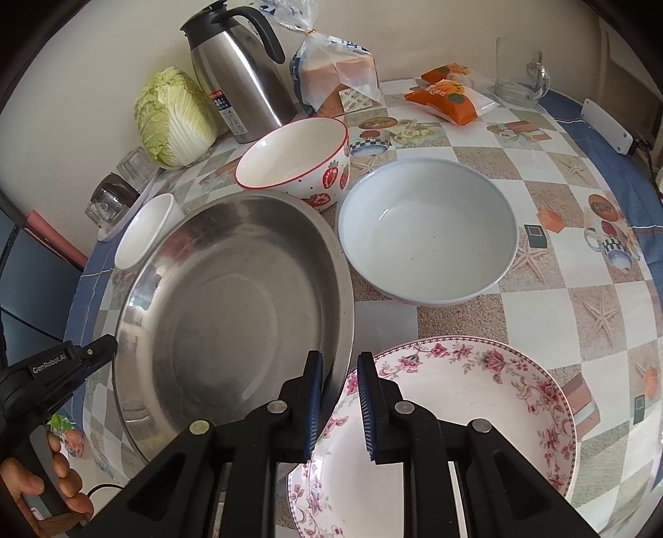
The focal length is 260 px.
> Order the point at (228,302) and the floral plate located at (483,390) by distance to the camera: which is closest?
the floral plate located at (483,390)
> Compute the depth of the point at (313,500) in camera coordinates. Answer in cm. Round it. Write numbers in words.
twelve centimetres
> Please estimate how far the floral plate located at (483,390) lies from the point at (187,388). Answer in cm. Round it. Write numbers in words.
twenty-two centimetres
> Taking depth into account, what's the distance between the point at (196,263) and the point at (228,302)? Answer in cm. Round it. Write numbers in words.
six centimetres
> What is the depth value of the point at (319,346)? Answer in cm. Round it. Write numbers in words.
fifteen centimetres
